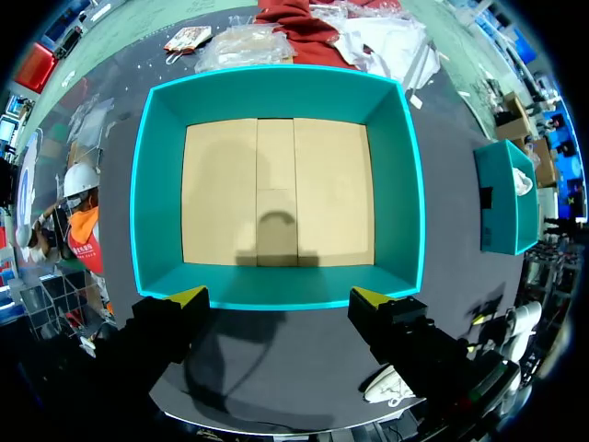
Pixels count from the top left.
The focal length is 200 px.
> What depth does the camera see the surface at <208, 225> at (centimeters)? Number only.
32.4
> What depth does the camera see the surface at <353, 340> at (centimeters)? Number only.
34.0
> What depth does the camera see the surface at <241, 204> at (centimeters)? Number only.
32.5
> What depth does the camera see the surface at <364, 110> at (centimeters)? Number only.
28.0
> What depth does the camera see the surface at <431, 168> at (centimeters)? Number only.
34.2
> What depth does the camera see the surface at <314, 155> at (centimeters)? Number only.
32.8
